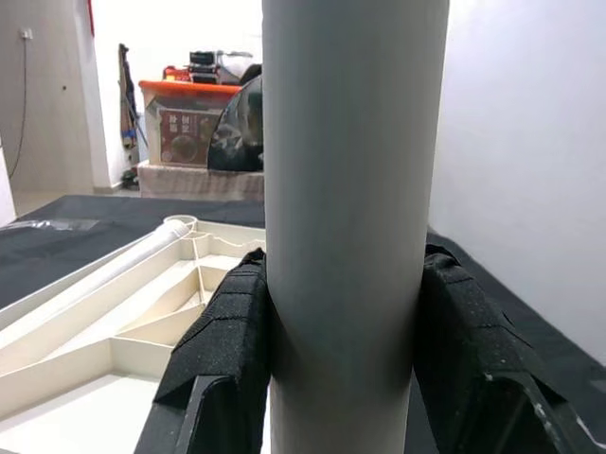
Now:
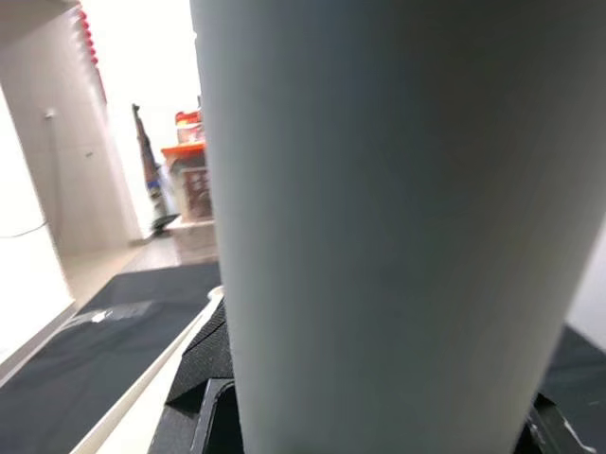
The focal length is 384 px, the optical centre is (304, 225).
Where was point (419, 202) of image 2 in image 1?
out of view
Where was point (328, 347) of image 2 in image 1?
out of view
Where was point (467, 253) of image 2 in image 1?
out of view
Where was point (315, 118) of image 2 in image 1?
out of view
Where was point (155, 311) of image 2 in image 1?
[101, 230]
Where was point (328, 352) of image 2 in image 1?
out of view
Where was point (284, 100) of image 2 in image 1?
out of view
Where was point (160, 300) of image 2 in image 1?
[109, 221]
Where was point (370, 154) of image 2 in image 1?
out of view
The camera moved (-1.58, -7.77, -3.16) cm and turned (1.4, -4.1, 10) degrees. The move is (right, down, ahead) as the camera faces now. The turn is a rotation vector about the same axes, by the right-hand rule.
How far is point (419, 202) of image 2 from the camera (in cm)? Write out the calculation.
Same point in image 1: out of view, so can't triangulate
Estimated depth ≈ 4.2 cm
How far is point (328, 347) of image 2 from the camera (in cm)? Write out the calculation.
Same point in image 1: out of view, so can't triangulate
Estimated depth ≈ 5.1 cm
